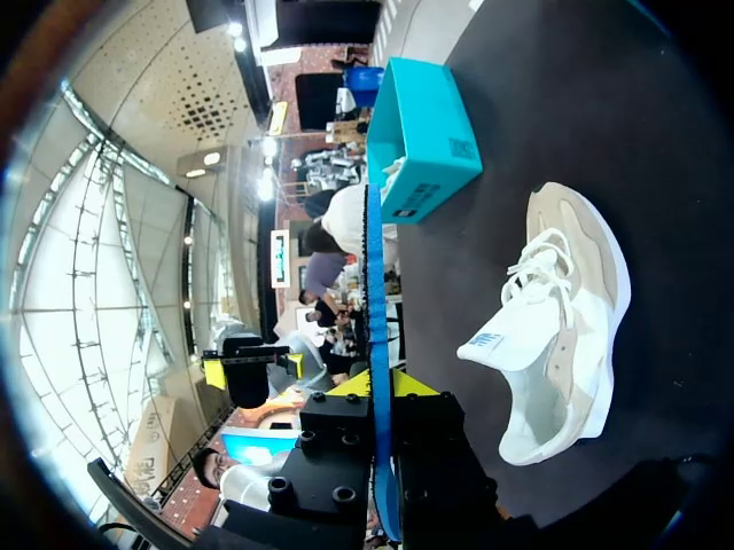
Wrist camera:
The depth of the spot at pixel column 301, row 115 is 4.63 meters.
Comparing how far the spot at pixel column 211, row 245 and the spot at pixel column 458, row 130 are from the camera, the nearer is the spot at pixel column 458, row 130.
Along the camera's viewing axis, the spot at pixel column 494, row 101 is 0.28 meters out.
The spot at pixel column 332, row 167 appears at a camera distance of 4.07 meters.
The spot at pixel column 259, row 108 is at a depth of 4.40 meters.
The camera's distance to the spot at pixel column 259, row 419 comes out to 3.66 meters.
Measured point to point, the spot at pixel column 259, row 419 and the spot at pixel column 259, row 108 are 7.20 meters apart.
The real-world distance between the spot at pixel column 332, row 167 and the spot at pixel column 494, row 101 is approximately 4.35 meters.
